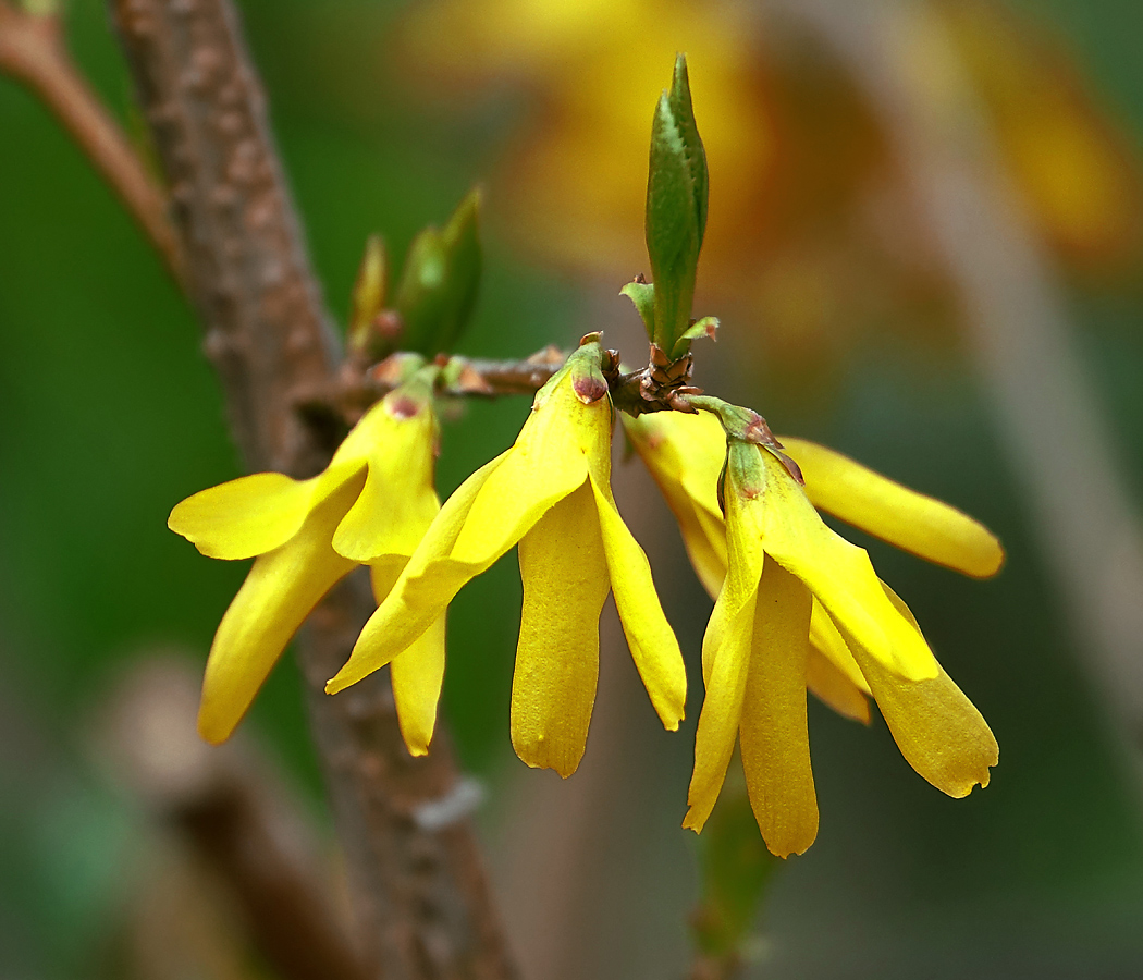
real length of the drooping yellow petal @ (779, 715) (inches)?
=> 0.7 inches
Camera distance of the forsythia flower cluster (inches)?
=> 4.4 inches
